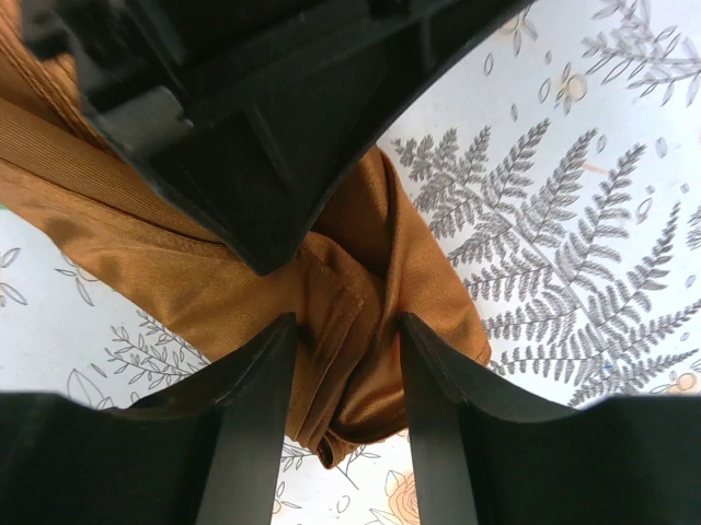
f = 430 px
Depth of pixel (565, 71) from the viewer? Round it. Spell it out.
Fourteen centimetres

Does the gap between the lens and the napkin at (362, 361) exceed 30 centimetres?
No

what depth is pixel (234, 497) at
Round it. Spell it out.
Seven centimetres

